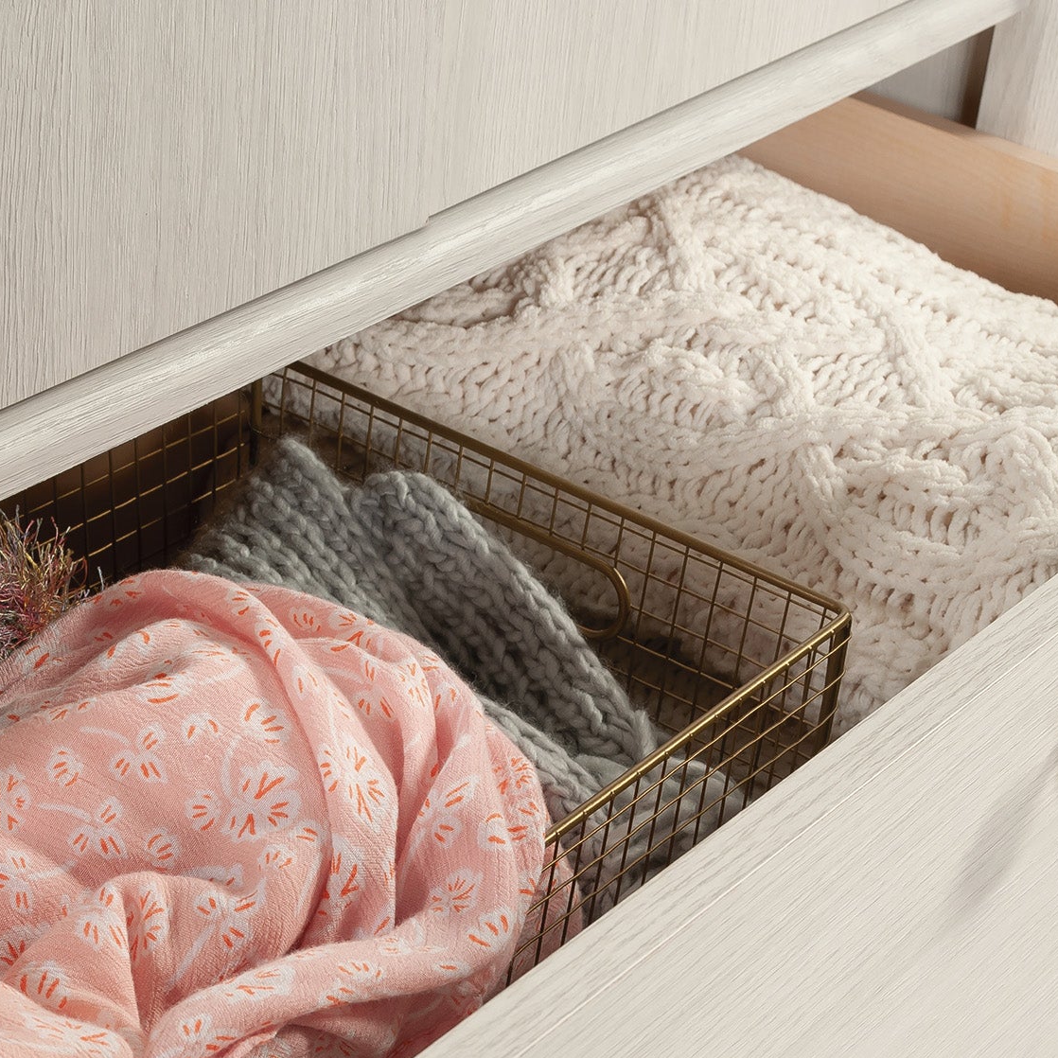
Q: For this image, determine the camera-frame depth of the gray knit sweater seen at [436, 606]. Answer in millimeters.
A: 1051
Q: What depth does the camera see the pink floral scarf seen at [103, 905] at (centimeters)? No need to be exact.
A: 85
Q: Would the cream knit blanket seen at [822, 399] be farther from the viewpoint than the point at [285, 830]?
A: Yes.
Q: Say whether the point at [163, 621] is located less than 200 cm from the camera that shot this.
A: Yes.
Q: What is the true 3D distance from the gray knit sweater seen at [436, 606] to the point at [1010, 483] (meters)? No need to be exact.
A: 0.20
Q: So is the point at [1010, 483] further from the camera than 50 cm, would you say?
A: Yes.
